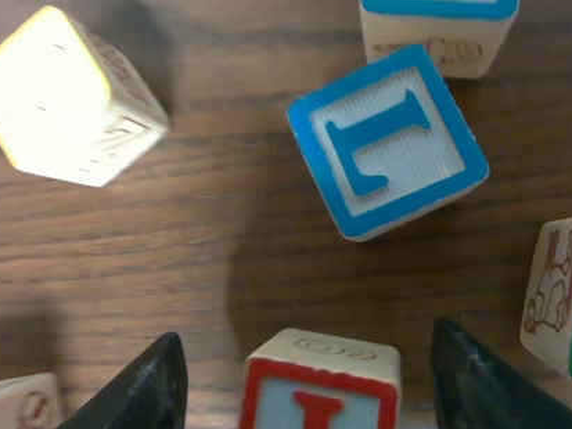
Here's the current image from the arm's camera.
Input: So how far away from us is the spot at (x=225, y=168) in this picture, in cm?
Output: 12.5 cm
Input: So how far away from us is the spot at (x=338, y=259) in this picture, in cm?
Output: 11.6 cm
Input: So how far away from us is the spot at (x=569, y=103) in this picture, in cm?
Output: 10.6 cm
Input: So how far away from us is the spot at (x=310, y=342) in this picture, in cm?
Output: 10.3 cm
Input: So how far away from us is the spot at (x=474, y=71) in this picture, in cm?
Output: 10.6 cm
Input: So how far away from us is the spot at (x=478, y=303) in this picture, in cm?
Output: 10.7 cm
